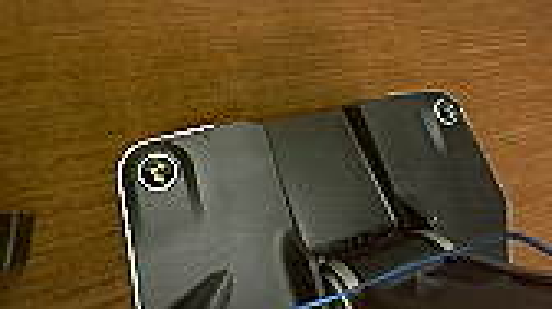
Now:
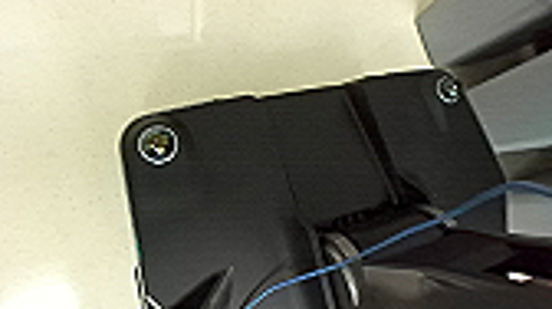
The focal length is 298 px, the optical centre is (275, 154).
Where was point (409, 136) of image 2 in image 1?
[408, 159]
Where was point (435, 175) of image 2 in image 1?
[435, 199]
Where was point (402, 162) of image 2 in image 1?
[402, 186]
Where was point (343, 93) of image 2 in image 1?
[342, 116]
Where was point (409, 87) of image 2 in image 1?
[407, 110]
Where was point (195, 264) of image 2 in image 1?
hidden
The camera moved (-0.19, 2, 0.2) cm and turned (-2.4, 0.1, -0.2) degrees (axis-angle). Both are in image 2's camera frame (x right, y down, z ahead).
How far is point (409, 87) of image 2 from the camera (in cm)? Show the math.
In image 1: (407, 110)
Lens distortion: small
Without the rotation = (407, 110) rotated by (2.4, -0.1, 0.2) degrees = (407, 98)
Parallax in y = 98 - 87 = 11 px
Pixels from centre = 98 - 154 = -56 px
Depth = (focal length × move down - pixels from centre × move ahead) / parallax = (298 × 2 - (-56) × 0.2) / 11 = (596 - (-11.2)) / 11 = 607.2 / 11 = 55.2 cm
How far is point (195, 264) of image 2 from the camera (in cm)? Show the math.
In image 1: hidden, so can't triangulate
Depth by eye ≈ 40.1 cm
